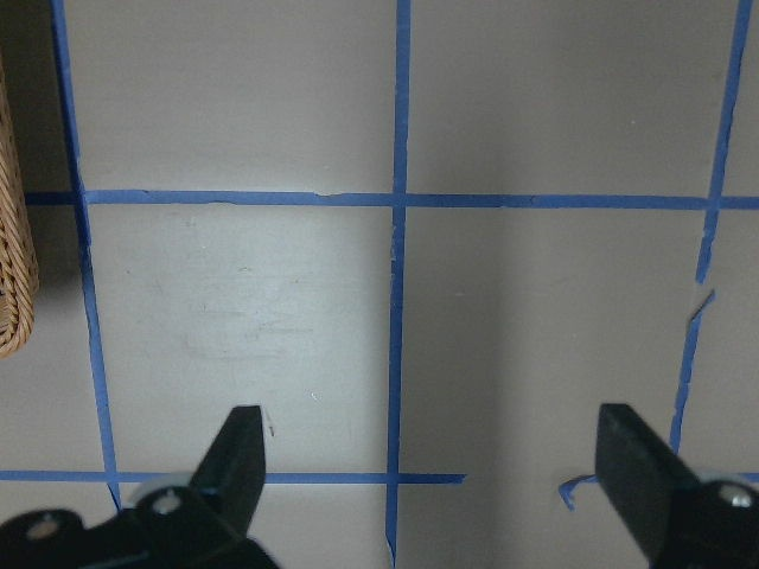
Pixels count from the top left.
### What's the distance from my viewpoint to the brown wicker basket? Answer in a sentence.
The camera is separated from the brown wicker basket by 14.5 in.

